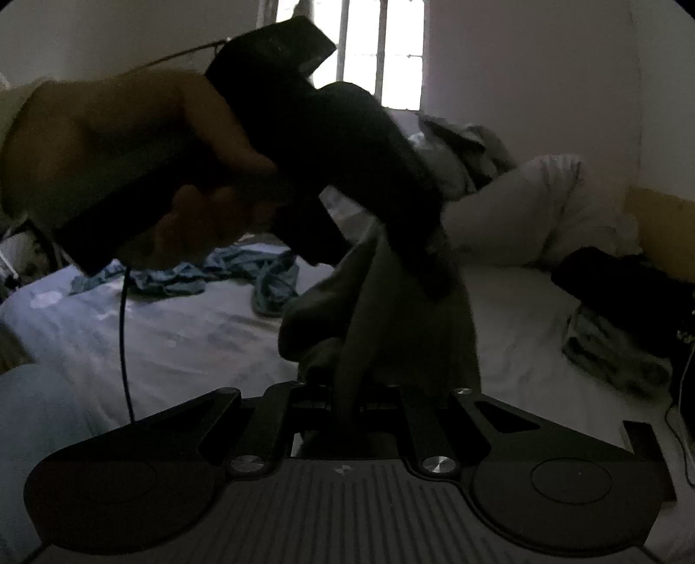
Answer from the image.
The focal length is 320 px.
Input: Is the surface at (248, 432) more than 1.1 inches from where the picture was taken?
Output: Yes.
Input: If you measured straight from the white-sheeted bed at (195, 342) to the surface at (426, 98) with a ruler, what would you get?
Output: 53.8 inches.
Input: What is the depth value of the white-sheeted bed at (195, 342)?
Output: 19.0 inches.
